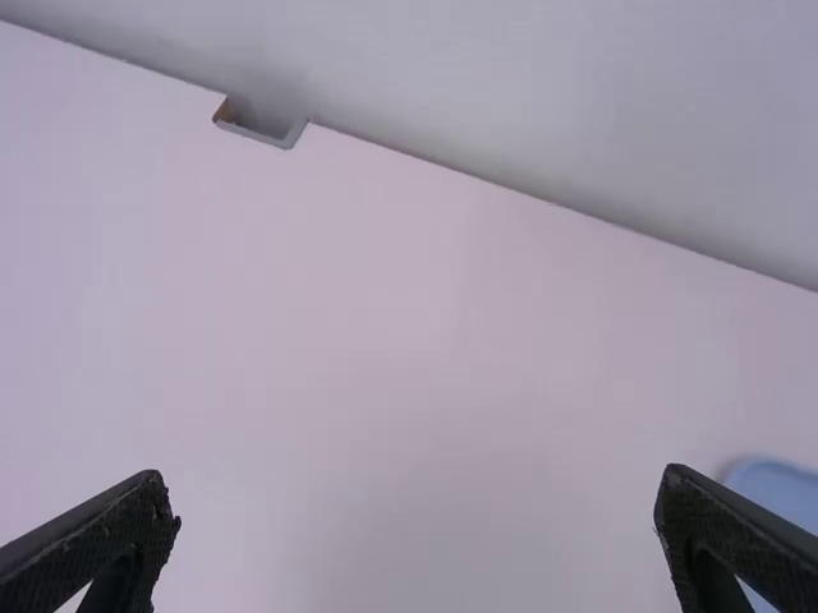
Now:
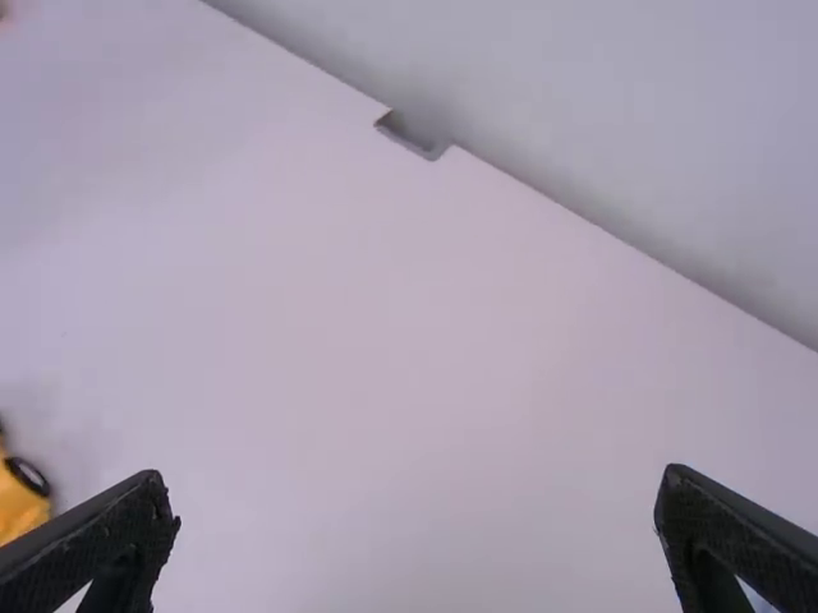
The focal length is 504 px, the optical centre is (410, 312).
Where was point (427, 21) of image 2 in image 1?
out of view
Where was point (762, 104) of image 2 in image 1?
[620, 24]
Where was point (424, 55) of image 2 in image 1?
[245, 26]
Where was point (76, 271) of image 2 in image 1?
out of view
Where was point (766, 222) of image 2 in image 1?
[646, 143]
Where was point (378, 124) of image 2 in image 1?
[219, 119]
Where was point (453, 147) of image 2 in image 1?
[308, 126]
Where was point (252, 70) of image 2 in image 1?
[40, 84]
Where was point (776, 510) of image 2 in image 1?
[708, 428]
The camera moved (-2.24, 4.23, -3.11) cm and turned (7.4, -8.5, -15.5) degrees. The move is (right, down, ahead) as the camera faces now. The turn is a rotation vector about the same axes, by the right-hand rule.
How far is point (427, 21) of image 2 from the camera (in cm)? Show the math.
Match in image 1: out of view, so can't triangulate
Depth by eye ~ 39.1 cm
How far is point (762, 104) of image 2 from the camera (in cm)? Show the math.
Match in image 1: (620, 24)
Lens distortion: small
Corrected for the turn = (620, 24) rotated by (-7.4, 8.5, 15.5) degrees = (763, 161)
Shift in y = 161 - 104 = 57 px
Pixels from centre = 161 - 312 = -151 px
Depth = (focal length * move down - pixels from centre * move ahead) / shift = (504 * 4.23 - (-151) * (-3.11)) / 57 = (2131.92 - 469.61) / 57 = 1662.31 / 57 = 29.2 cm
